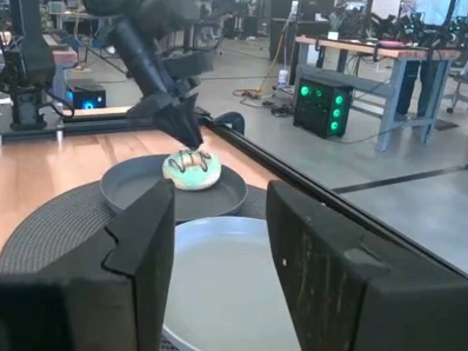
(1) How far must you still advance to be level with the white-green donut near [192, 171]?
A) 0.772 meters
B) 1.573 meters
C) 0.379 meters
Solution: C
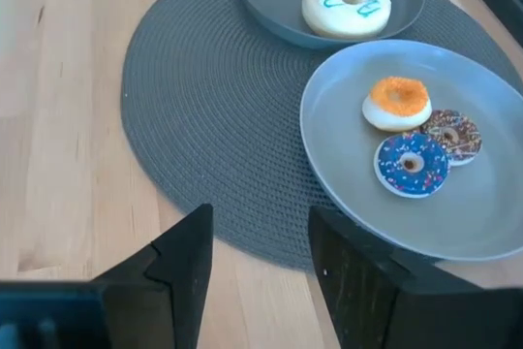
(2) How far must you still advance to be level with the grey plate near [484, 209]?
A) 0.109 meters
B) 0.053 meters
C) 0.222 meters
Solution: A
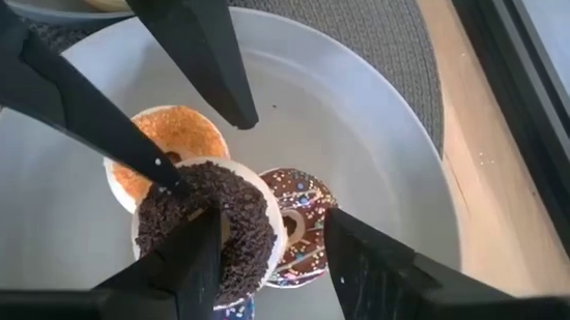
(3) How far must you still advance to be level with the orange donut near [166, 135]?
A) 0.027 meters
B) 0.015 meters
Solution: A
